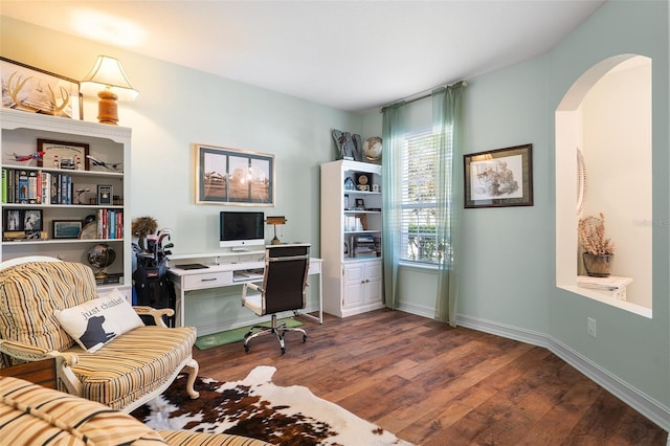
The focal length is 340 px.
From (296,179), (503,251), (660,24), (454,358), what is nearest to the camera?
(660,24)

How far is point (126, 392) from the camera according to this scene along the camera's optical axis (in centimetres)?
174

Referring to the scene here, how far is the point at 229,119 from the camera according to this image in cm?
394

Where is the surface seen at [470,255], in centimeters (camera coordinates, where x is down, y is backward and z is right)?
(38, -395, 155)

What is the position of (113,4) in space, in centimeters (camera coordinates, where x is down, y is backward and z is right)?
(-162, -256, -164)

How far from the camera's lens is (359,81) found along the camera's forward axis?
3975 mm

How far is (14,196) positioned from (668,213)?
4401 millimetres

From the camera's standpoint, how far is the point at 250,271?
393cm

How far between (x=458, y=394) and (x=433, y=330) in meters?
1.44

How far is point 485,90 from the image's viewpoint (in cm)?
380

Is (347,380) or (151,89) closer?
(347,380)

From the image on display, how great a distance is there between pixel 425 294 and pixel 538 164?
201 centimetres

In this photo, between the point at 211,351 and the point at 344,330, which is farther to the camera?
the point at 344,330

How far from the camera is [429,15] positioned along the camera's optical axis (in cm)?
268

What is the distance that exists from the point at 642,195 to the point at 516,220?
1.20 meters

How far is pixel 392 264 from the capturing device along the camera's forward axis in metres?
4.67

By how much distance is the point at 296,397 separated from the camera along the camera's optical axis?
2359 mm

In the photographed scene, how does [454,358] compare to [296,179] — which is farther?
[296,179]

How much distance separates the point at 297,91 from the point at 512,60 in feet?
7.88

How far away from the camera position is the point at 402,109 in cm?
465

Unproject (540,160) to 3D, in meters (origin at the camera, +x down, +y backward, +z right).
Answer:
(-0.61, -3.35, 2.00)

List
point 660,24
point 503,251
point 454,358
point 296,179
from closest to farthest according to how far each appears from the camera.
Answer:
point 660,24 → point 454,358 → point 503,251 → point 296,179

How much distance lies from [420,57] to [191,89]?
2.39 meters
